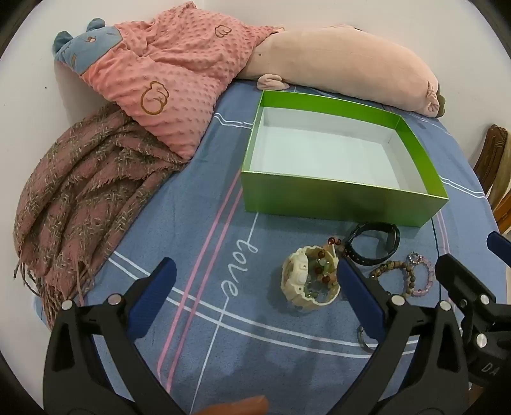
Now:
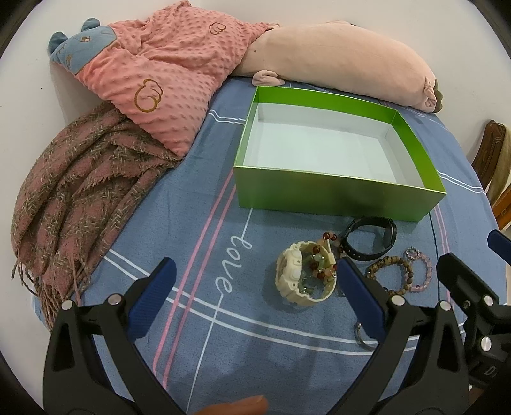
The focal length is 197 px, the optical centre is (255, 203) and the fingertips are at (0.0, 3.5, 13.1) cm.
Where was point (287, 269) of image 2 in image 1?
[294, 273]
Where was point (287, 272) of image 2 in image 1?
[293, 276]
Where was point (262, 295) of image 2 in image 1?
[267, 299]
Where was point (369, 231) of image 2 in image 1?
[372, 236]
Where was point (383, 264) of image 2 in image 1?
[386, 269]
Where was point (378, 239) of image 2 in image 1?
[381, 244]
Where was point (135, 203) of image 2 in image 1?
[140, 206]
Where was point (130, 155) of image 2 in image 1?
[135, 158]
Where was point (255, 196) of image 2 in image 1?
[260, 201]
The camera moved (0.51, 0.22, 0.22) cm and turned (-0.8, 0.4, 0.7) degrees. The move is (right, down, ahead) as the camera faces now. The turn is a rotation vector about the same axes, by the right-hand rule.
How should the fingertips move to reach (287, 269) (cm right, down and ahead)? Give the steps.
Match in image 1: (294, 273)
Lens distortion: small
Without the rotation = (294, 273) rotated by (0.8, -0.4, -0.7) degrees = (293, 269)
Parallax in x = 293 - 287 = 6 px, too small to triangulate
Depth: about 16.2 cm
Right of the camera: about 2.8 cm
Down from the camera: about 5.7 cm
Offset = (right, down, depth) - fingertips = (2.8, 5.7, 16.2) - (0.0, 3.5, 13.1) = (2.8, 2.2, 3.1) cm
Between the fingers? no
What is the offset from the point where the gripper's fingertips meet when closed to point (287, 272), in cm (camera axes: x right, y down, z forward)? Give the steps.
Match in image 1: (293, 276)
Lens distortion: small
Without the rotation = (293, 276) rotated by (0.8, -0.4, -0.7) degrees = (292, 272)
Parallax in x = 292 - 287 = 5 px, too small to triangulate
Depth: about 16.1 cm
Right of the camera: about 2.8 cm
Down from the camera: about 6.0 cm
Offset = (right, down, depth) - fingertips = (2.8, 6.0, 16.1) - (0.0, 3.5, 13.1) = (2.8, 2.5, 3.0) cm
Between the fingers? no
